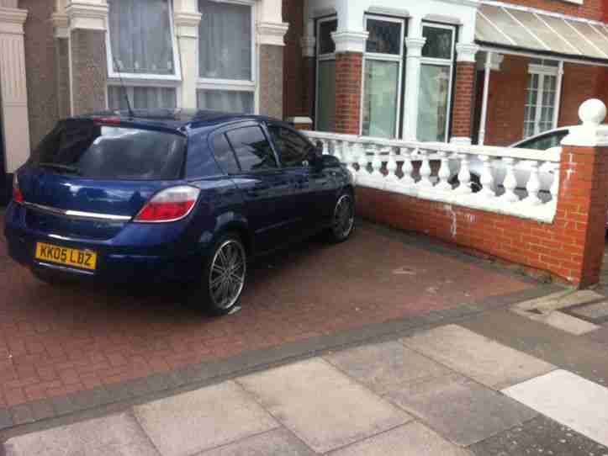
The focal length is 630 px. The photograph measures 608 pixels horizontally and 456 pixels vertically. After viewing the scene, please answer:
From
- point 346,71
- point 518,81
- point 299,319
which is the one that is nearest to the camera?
point 299,319

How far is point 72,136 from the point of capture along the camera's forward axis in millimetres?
5103

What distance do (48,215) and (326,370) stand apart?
2.37 metres

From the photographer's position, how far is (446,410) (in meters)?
3.93

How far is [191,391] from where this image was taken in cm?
406

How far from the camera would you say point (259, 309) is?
5598 mm

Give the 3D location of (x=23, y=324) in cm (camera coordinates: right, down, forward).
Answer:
(-223, 76, 501)

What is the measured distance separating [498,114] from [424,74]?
393 cm

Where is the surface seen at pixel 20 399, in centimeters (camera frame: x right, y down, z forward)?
(-174, 105, 388)

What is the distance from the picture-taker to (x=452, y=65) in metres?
12.1

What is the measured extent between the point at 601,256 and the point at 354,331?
10.5 ft

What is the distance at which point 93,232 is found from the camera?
4595 millimetres

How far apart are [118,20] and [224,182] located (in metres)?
4.44

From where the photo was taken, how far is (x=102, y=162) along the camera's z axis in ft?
15.8

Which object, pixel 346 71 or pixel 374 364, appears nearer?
pixel 374 364

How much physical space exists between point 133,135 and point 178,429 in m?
2.40

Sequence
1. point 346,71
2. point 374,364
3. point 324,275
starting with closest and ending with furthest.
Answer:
point 374,364, point 324,275, point 346,71

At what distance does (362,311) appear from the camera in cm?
562

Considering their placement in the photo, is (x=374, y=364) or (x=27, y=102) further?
(x=27, y=102)

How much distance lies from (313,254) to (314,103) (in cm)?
497

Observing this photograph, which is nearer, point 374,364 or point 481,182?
point 374,364

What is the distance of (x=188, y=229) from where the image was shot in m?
4.76

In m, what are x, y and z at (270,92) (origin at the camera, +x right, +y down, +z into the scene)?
(-0.52, -2.08, 9.71)
